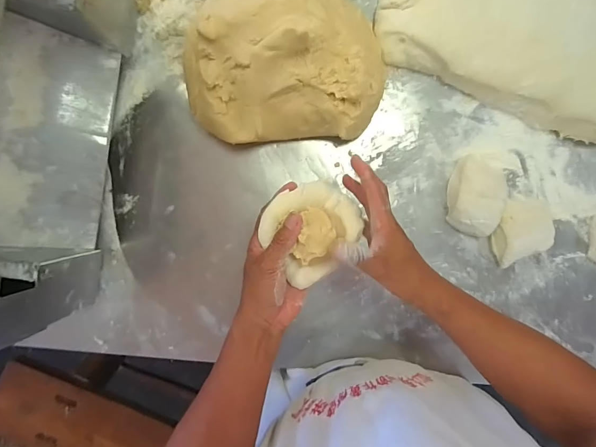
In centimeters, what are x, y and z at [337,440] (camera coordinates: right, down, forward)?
(3.6, 19.4, 32.3)

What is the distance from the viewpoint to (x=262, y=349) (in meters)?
0.41

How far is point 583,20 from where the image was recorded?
519mm

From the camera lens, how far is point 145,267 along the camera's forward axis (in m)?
0.60

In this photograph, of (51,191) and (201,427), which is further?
(51,191)

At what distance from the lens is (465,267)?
0.59 m

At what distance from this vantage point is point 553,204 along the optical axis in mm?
589

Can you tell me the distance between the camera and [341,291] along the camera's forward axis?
58.7 centimetres

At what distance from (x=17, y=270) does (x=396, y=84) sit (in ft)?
1.84

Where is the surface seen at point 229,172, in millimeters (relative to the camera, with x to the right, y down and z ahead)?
(-104, -80, 587)

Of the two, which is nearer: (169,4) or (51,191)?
(51,191)

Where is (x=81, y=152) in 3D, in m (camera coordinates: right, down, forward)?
(-0.288, -0.096, 0.529)

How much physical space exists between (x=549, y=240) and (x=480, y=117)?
0.24 metres

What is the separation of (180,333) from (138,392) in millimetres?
859

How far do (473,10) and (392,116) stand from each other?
0.19 metres

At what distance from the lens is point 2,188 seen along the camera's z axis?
48.2cm

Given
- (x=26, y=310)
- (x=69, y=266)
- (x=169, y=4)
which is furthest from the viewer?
(x=169, y=4)

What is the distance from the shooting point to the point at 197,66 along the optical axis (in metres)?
0.51

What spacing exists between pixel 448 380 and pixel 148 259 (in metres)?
0.47

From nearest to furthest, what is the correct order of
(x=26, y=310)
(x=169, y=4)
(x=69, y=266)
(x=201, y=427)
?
(x=201, y=427)
(x=26, y=310)
(x=69, y=266)
(x=169, y=4)

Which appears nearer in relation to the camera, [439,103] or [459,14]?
[459,14]

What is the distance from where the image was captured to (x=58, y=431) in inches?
30.98

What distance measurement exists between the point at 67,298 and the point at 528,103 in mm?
724
